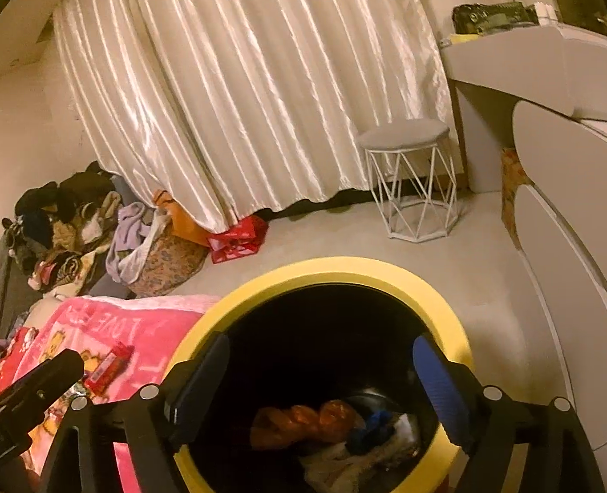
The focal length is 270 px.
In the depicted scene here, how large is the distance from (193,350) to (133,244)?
137.7cm

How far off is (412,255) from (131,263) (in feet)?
4.658

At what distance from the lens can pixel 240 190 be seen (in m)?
1.474

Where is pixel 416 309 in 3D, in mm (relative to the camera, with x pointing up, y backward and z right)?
(-50, -205, 92)

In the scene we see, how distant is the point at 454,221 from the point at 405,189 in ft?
1.100

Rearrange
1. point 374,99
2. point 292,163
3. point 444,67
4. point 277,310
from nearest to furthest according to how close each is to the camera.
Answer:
1. point 277,310
2. point 444,67
3. point 374,99
4. point 292,163

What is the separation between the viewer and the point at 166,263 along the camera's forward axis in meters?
1.391

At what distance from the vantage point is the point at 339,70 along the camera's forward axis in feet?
3.280

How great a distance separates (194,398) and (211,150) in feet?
4.768

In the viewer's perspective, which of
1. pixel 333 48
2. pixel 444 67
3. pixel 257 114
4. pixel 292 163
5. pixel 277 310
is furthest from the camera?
pixel 292 163

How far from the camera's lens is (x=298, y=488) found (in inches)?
8.92

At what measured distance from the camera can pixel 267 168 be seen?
4.468 ft

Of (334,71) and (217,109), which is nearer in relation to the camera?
(334,71)

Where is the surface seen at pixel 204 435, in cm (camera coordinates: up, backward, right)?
(-17.8, -20.3, -10.0)

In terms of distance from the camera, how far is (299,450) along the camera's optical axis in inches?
11.59

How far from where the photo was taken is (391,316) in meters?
0.243

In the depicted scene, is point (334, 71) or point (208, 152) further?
point (208, 152)

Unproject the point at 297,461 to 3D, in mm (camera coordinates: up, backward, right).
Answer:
(-289, -285, -14)

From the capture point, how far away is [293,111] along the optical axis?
114.2cm

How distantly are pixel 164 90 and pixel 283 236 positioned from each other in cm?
105.9

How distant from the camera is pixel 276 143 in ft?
4.187

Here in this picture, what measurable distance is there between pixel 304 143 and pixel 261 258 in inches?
24.19

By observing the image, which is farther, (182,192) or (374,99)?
(182,192)
